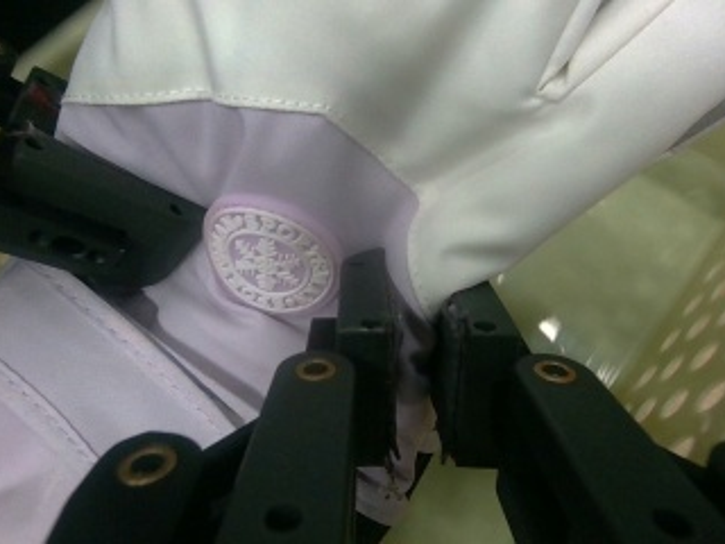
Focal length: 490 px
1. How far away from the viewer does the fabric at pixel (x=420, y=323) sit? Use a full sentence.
The camera is separated from the fabric at pixel (x=420, y=323) by 88 millimeters.
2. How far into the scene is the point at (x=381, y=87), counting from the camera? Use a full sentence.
Measured from the camera, the point at (x=381, y=87) is 75 millimeters away.
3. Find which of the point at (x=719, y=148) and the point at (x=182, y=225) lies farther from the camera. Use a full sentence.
Looking at the point at (x=719, y=148) and the point at (x=182, y=225), the one further back is the point at (x=719, y=148).
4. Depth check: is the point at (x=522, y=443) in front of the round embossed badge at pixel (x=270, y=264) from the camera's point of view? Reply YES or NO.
YES
